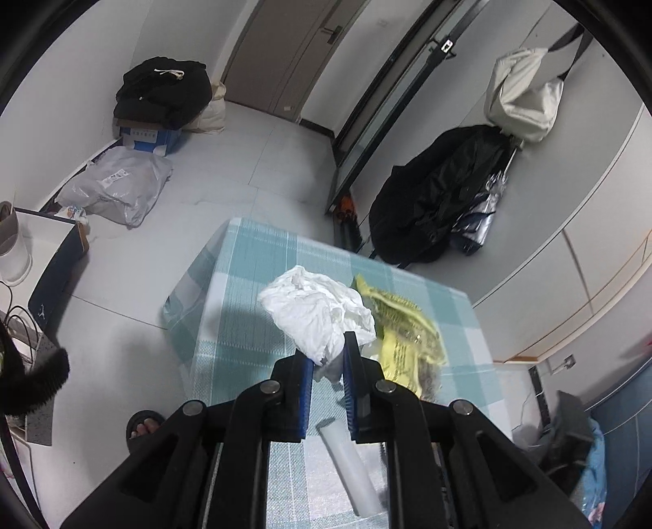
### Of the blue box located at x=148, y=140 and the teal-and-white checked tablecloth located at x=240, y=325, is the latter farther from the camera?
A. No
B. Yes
A. No

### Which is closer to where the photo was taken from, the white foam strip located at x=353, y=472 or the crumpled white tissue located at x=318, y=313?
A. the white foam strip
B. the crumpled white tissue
B. the crumpled white tissue

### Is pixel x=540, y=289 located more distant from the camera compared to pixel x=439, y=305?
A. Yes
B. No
A. Yes

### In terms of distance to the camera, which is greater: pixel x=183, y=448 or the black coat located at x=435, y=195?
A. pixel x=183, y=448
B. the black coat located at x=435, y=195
B. the black coat located at x=435, y=195

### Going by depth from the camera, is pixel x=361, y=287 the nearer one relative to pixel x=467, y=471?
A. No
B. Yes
A. No

